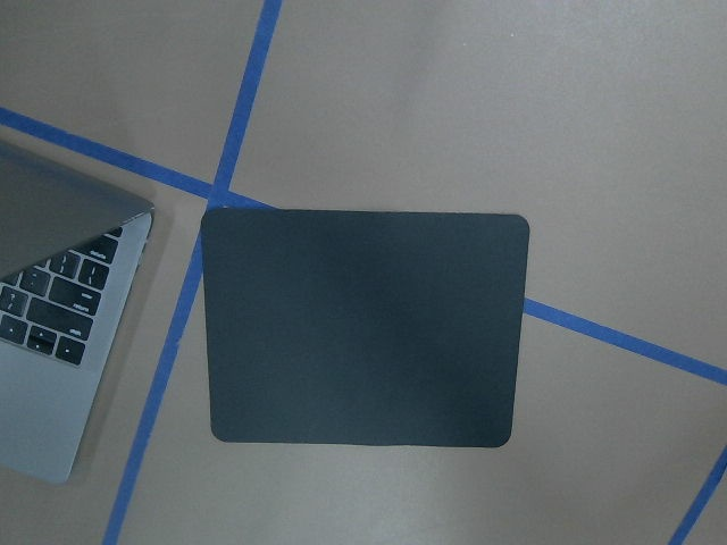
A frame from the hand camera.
So how far away from us is the spot at pixel 373,308 in this picture, in cm? Number only. 34.7
If I drew a straight line from the spot at pixel 373,308 to the spot at pixel 9,92, how long would it be, in cm? Number only. 26.1
which one is more distant the spot at pixel 75,471 or the spot at pixel 33,30 spot at pixel 75,471
Depth of the spot at pixel 9,92 from the viewer, in cm? Number only. 31.7
How far apart are the spot at pixel 33,30 and the spot at pixel 75,471 in real space, point to point, in cm? Number only. 29.6
Estimate depth: the spot at pixel 318,292. (Unit: cm) Number only. 34.5
Is the spot at pixel 592,468 less than 20 centimetres from the camera? No
How far away from the viewer does the spot at pixel 70,321 sit, in cm? Number only. 34.2
